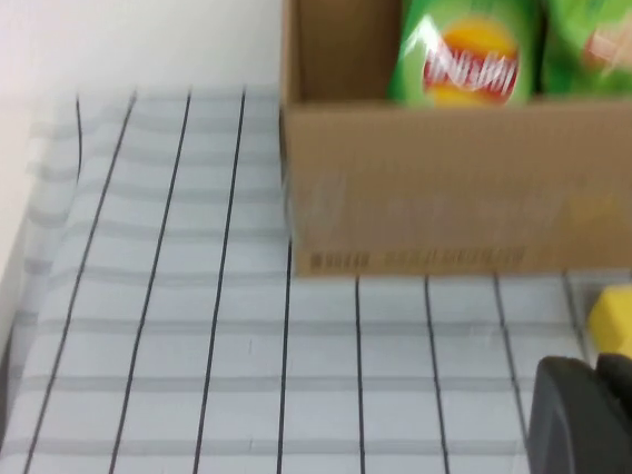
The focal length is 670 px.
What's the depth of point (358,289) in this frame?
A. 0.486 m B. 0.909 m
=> A
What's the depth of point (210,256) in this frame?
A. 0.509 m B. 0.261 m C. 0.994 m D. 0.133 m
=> A
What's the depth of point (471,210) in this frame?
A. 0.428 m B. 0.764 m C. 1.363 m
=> A
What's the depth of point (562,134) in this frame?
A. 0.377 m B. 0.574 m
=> A
